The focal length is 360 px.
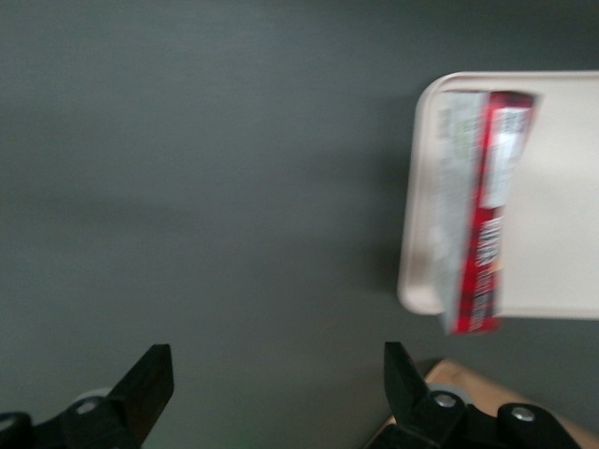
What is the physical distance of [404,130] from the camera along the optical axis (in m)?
0.368

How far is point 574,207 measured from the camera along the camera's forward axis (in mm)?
383

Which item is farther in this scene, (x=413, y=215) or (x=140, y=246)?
(x=140, y=246)

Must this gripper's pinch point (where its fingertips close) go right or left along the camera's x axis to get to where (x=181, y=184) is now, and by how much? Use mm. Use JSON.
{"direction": "left", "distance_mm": 122}

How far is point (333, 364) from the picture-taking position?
0.479 m

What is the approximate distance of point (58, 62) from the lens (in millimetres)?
364

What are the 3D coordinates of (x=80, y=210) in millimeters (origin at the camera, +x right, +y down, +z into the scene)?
(-260, -22, 422)

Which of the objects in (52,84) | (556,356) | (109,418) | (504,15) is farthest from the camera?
(556,356)

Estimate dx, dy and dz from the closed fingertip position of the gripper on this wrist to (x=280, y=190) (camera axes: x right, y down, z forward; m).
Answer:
(-0.012, -0.095, 0.234)

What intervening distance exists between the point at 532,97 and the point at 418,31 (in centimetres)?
13.0

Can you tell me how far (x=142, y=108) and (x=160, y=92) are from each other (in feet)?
0.088

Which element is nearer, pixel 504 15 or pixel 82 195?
pixel 504 15

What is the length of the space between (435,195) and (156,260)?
33.1 cm

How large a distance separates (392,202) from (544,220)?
0.540ft

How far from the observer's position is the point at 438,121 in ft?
1.178

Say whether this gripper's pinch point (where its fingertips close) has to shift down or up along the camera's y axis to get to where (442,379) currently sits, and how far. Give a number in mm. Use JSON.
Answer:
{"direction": "down", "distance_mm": 133}

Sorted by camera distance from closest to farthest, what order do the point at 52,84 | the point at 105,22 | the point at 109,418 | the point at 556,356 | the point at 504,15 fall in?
the point at 109,418, the point at 504,15, the point at 105,22, the point at 52,84, the point at 556,356

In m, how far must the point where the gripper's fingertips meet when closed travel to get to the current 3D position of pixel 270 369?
0.353

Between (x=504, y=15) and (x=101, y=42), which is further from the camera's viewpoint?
(x=101, y=42)

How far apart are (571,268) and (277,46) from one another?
0.400 meters

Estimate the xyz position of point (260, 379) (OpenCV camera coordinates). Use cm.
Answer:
(-5.7, 20.5, 49.6)

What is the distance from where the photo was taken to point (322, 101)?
1.190 ft

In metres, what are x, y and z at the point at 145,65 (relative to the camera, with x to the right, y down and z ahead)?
(-0.156, -0.164, 0.360)

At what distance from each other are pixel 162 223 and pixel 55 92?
0.171m

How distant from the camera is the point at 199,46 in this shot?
1.152 ft

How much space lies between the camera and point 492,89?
345mm

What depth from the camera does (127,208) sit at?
41.7 centimetres
